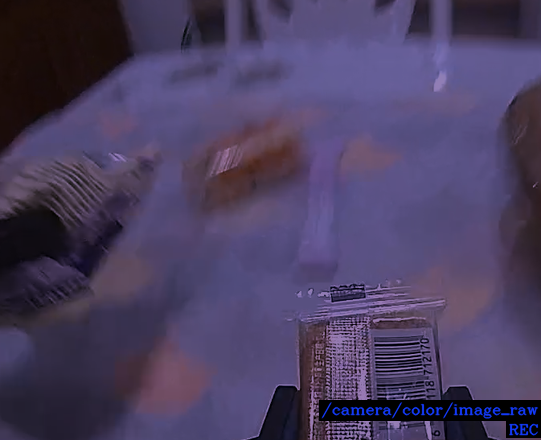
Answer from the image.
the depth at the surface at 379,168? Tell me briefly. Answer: 33.2 centimetres from the camera.
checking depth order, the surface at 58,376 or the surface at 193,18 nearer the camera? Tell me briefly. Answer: Closer: the surface at 58,376
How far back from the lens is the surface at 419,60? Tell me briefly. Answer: Estimated at 51.6 centimetres.
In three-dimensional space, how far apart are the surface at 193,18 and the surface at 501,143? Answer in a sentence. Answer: That's roughly 181.9 centimetres.
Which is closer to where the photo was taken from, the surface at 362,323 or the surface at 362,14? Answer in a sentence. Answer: The surface at 362,323 is closer to the camera.
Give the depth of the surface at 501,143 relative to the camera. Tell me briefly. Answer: 32.9 centimetres or so.
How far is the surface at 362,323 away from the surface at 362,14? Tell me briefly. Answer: Just about 69.3 centimetres.
